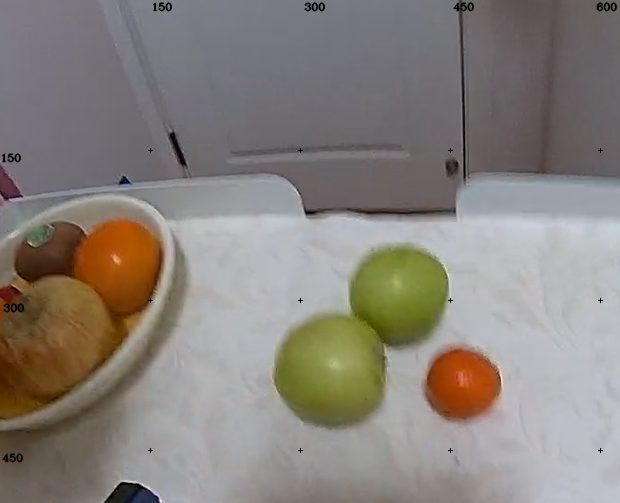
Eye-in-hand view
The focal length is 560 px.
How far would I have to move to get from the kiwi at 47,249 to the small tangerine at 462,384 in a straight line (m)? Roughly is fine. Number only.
0.29
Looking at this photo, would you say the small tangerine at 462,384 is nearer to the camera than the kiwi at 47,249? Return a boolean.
true
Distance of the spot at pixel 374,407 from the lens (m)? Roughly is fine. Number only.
0.25
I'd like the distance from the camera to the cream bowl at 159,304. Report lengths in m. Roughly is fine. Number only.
0.31
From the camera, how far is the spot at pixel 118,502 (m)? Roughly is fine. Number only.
0.09
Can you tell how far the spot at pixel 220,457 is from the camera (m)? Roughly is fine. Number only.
0.27
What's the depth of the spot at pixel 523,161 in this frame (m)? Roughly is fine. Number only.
1.28
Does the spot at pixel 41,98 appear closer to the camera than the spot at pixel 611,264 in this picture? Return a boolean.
false
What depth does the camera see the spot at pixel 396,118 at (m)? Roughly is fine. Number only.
1.28
